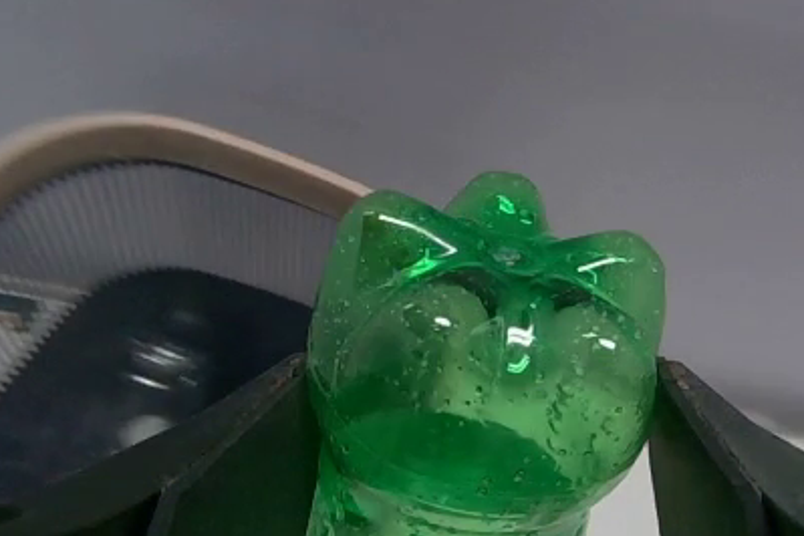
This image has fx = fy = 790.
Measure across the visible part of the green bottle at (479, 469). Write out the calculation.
Real size ≈ 5.1 cm
Endpoints: (320, 461), (618, 477)
Size in the image = √((618 − 320)² + (477 − 461)²) = 298 px
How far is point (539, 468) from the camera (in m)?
0.122
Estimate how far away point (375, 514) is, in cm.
13.3
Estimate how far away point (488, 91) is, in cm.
51.0
